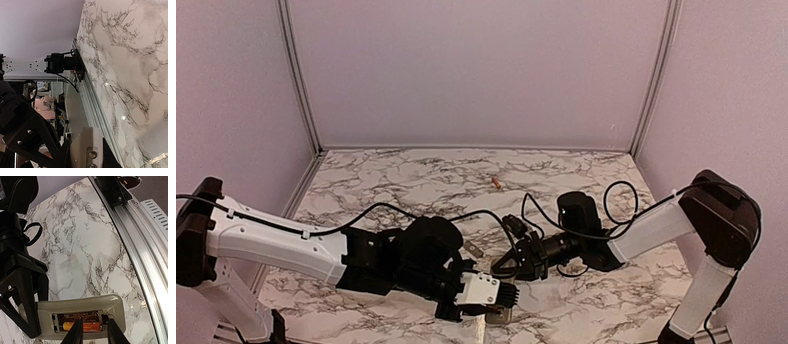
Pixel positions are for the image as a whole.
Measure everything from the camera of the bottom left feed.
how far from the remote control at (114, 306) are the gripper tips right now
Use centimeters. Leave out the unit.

3.0

